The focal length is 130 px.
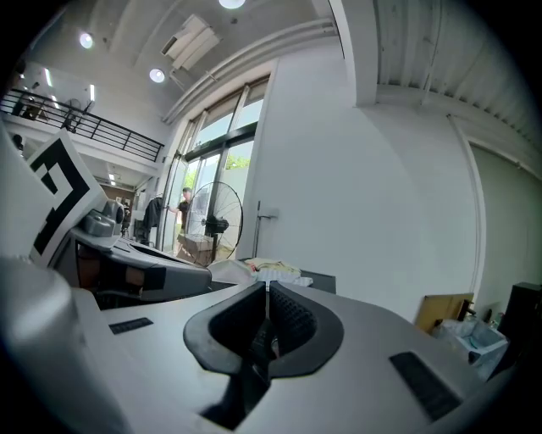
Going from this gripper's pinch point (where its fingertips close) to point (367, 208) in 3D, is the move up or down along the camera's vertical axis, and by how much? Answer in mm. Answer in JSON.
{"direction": "up", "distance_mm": 112}

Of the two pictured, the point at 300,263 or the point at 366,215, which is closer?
the point at 366,215

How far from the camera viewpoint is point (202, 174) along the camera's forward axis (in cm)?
227.8

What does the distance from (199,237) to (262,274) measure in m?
1.299

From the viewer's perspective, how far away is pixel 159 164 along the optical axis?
314.6 cm

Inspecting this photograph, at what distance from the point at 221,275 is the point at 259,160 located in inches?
46.33

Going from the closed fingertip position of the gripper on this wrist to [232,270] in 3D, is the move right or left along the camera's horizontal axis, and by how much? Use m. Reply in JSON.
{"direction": "left", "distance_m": 0.135}

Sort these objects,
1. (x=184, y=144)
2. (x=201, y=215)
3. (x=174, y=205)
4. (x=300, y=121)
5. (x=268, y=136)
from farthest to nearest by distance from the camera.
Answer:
1. (x=184, y=144)
2. (x=174, y=205)
3. (x=201, y=215)
4. (x=268, y=136)
5. (x=300, y=121)

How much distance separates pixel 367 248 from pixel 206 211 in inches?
83.68

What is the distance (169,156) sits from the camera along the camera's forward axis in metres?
2.983

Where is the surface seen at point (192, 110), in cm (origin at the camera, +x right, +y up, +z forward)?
(-230.3, 318.9, 284.8)

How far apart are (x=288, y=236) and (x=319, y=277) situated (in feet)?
1.574

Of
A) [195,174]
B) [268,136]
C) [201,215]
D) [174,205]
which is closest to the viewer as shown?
[268,136]

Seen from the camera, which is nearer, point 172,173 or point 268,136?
point 268,136

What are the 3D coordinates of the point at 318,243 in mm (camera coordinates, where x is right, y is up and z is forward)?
(371, -205, 941)

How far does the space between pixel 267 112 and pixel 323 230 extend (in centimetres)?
154.7

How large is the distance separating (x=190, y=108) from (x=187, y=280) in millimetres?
4831

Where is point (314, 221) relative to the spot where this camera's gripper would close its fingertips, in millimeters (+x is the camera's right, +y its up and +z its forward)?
(359, 17, 868)

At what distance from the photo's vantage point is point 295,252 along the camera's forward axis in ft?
3.316

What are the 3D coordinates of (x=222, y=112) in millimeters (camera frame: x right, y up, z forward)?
(-1122, 2487, 2455)

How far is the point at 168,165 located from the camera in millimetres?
2997

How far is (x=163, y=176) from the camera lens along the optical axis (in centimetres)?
295.1

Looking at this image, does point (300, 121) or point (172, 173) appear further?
point (172, 173)

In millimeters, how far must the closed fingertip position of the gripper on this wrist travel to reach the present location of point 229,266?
405

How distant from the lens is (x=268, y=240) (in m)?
1.130

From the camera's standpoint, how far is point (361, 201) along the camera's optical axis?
83.2cm

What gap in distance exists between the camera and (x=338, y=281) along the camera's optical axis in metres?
0.833
